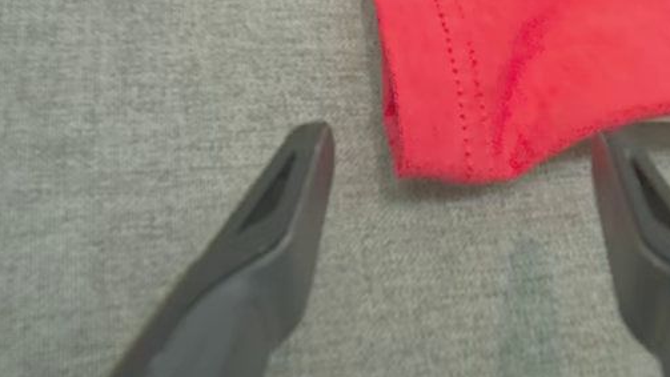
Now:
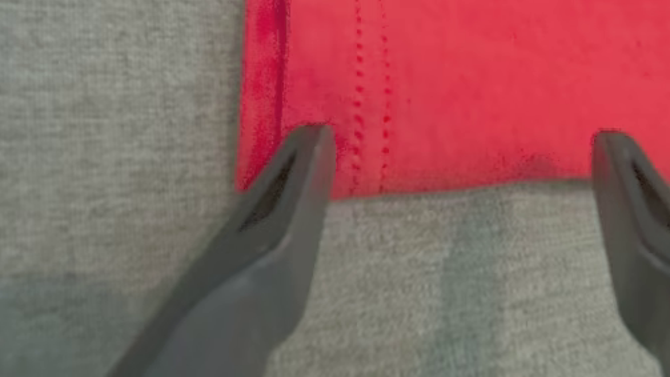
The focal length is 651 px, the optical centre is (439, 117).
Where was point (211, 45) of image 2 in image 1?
out of view
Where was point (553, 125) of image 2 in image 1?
out of view
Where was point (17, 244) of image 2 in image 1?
out of view
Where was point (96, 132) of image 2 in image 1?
out of view
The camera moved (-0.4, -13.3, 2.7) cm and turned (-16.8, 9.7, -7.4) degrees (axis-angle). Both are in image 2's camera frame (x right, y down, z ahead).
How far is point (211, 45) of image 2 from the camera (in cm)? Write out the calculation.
Match in image 1: out of view, so can't triangulate
Depth ≈ 10.2 cm
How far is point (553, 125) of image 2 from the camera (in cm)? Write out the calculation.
Match in image 1: out of view, so can't triangulate
Depth ≈ 12.8 cm
